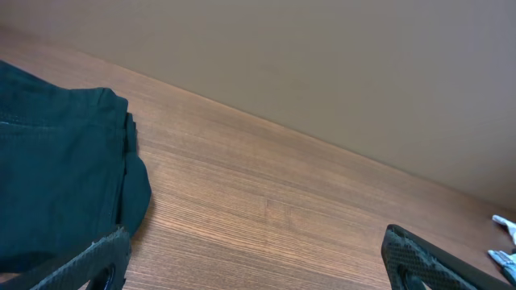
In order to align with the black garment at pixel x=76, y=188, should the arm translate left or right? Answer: Left
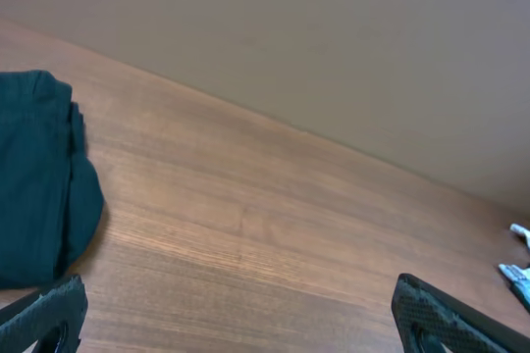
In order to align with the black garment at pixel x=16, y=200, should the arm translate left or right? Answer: Left
